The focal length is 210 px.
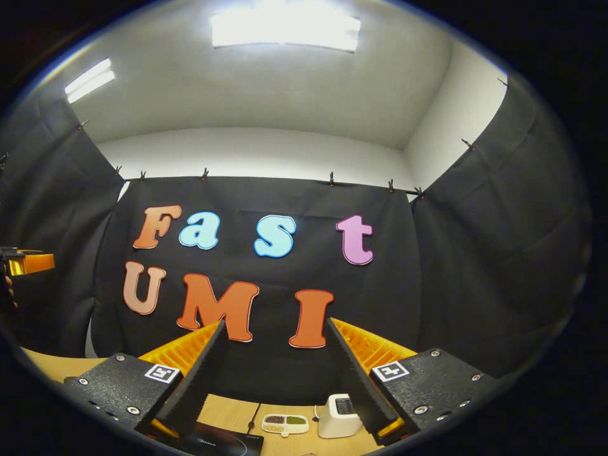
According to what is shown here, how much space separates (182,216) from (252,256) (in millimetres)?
424

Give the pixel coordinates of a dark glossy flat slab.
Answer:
(220, 443)

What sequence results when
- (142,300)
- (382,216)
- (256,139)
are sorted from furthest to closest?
(256,139) → (382,216) → (142,300)

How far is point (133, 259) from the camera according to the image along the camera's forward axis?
695 mm

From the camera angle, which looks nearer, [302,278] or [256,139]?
[302,278]

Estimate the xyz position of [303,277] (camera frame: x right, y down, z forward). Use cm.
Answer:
(0.2, 21.3, 75.9)

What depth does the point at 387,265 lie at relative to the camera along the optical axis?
32.45 inches

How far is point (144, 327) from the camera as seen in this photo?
1.894 feet

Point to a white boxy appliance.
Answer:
(339, 416)

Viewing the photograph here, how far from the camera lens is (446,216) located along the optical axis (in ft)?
2.69

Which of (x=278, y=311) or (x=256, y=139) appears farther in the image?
(x=256, y=139)

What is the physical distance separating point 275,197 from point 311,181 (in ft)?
0.74

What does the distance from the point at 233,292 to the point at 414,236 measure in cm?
87.1

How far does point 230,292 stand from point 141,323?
0.49 m

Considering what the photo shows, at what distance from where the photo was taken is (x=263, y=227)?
0.84 m

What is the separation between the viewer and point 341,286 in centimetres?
76.5

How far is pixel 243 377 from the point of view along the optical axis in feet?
1.84

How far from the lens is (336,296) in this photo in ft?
2.45

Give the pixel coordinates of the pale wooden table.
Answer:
[230,411]

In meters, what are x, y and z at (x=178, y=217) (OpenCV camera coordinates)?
(-0.600, -0.061, 0.840)
